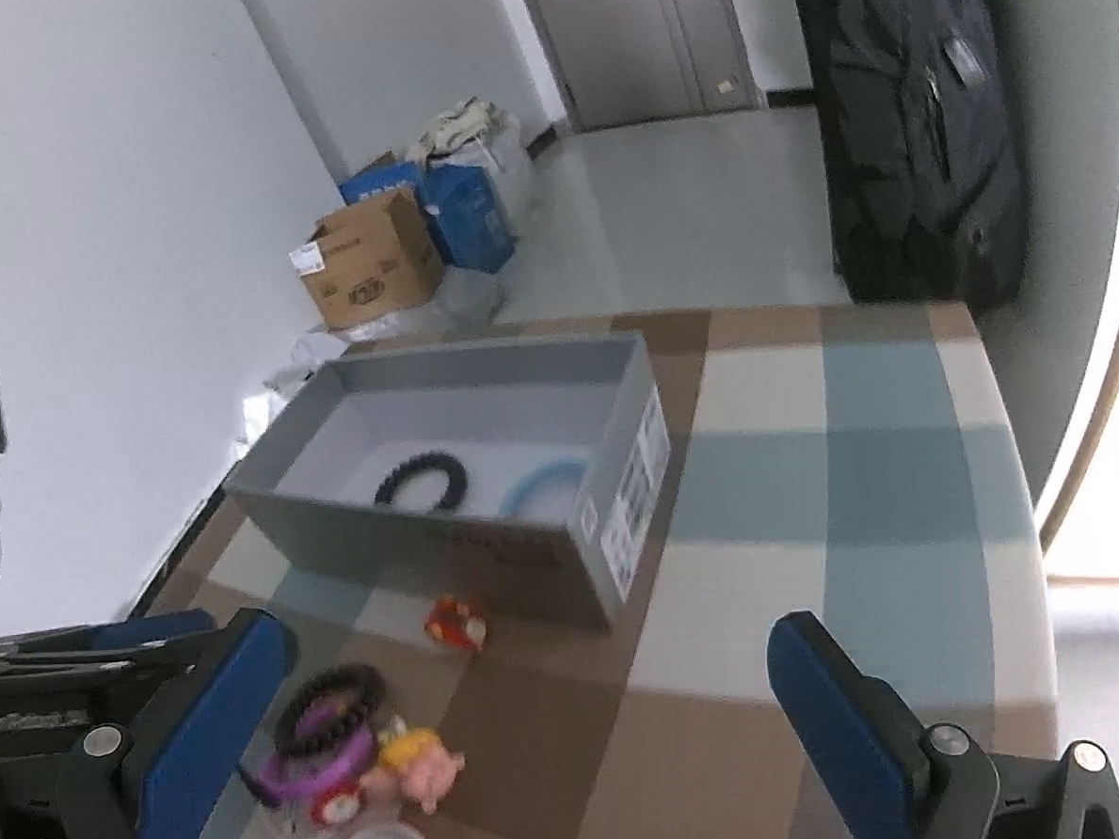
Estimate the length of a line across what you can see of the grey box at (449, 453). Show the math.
Physical size: about 11.4 cm
Edge pixels: (429, 595), (465, 342)
Size in the image = sqrt((465 - 429)^2 + (595 - 342)^2) = 256 px
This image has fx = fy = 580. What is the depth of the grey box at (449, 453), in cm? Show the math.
Distance from the camera = focal length * physical size / size in the image = 580 * 11.4 / 256 = 25.8 cm
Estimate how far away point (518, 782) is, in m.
0.169
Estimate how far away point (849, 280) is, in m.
0.484
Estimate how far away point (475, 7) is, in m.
1.760
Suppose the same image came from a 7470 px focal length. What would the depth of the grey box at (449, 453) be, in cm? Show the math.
Distance from the camera = focal length * physical size / size in the image = 7470 * 11.4 / 256 = 332.6 cm
